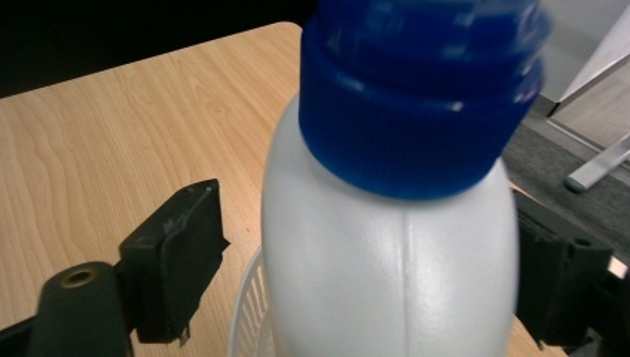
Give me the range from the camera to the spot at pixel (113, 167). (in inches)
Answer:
approximately 12.9in
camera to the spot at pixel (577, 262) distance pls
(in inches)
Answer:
approximately 2.4in
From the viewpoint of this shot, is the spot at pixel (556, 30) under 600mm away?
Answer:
no
